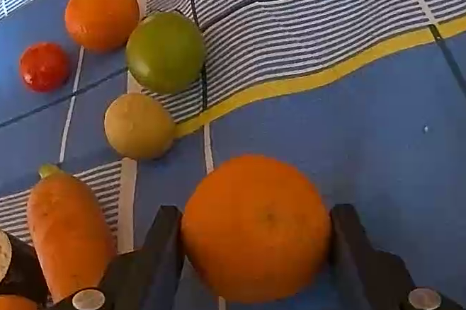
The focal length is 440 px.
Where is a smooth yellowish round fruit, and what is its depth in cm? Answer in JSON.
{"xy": [139, 125], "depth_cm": 15.9}
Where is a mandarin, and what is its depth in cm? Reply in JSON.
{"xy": [102, 13], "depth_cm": 20.3}
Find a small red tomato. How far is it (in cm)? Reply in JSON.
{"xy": [43, 66], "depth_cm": 21.3}
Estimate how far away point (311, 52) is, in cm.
16.5
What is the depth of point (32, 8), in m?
0.276
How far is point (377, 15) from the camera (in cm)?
16.3
